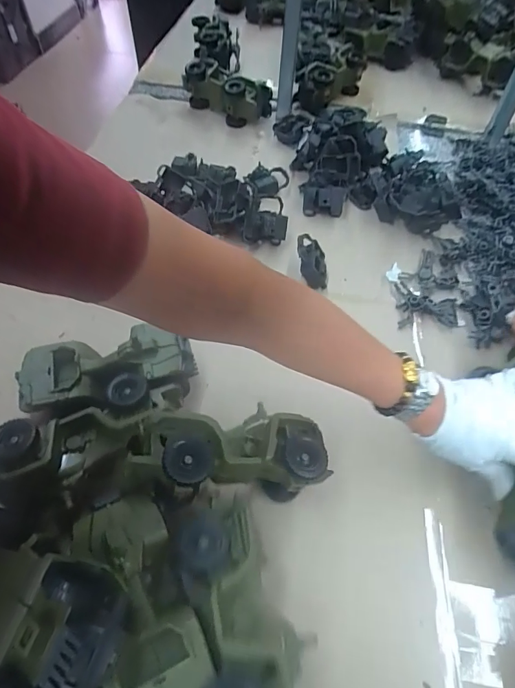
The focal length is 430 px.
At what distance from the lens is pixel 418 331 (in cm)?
60.6

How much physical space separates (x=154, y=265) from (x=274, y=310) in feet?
0.30

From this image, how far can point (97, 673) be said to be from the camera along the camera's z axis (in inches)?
11.23

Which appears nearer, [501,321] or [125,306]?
[125,306]

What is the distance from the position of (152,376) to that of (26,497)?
162 mm

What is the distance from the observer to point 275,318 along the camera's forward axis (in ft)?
1.04

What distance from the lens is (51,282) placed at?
237 mm

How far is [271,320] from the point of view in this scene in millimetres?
318

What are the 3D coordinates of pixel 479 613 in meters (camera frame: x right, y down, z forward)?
(0.209, 0.253, 0.400)

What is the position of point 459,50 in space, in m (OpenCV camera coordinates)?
(0.488, -0.710, 1.030)

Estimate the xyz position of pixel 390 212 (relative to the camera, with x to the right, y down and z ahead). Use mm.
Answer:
(224, -221, 718)

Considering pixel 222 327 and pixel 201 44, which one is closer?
pixel 222 327

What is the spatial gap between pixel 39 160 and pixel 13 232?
0.120 ft

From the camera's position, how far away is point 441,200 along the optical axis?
2.385ft

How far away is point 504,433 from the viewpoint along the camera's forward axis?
0.41 meters

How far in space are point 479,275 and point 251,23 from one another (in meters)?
0.90

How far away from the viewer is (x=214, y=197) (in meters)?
0.68

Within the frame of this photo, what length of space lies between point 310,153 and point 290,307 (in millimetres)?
545

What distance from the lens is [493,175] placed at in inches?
31.66

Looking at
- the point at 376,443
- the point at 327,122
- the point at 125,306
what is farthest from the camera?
the point at 327,122

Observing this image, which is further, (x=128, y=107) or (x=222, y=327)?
(x=128, y=107)

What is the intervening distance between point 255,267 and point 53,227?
0.13 m

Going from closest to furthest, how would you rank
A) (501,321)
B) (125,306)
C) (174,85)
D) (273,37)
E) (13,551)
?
(125,306) < (13,551) < (501,321) < (174,85) < (273,37)
